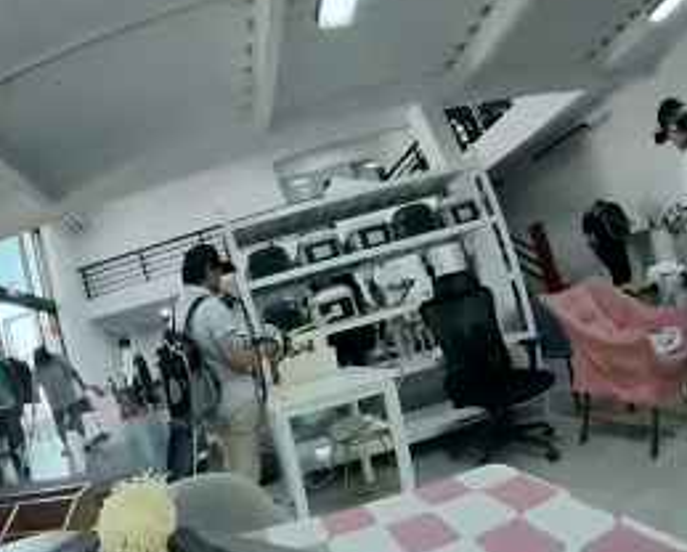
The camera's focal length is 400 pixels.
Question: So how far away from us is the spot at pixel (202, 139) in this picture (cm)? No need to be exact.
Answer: 327 cm

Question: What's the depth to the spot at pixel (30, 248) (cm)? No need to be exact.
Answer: 418 cm

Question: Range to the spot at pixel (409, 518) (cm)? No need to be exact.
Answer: 47 cm

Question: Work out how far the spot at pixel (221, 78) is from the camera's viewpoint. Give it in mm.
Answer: 2765 mm

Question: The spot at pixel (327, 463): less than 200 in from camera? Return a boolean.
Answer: true

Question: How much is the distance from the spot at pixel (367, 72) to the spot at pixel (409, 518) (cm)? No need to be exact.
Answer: 361 cm

